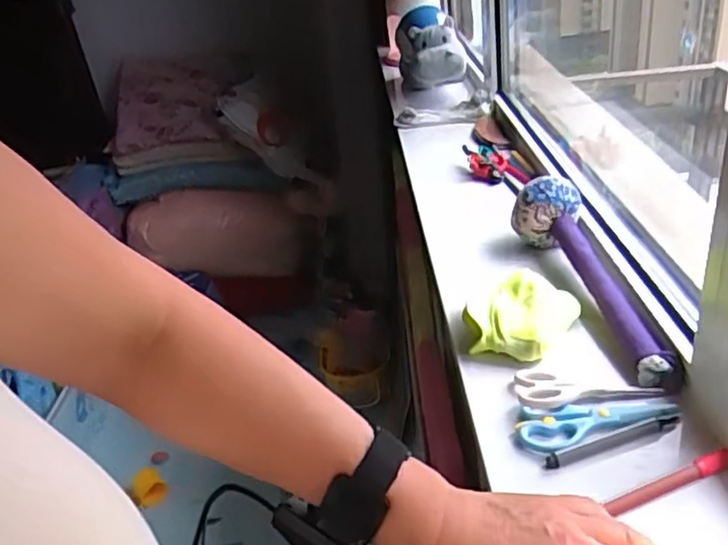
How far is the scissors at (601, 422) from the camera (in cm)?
56.2
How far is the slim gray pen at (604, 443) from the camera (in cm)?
54.3
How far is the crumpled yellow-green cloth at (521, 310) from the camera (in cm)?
66.1
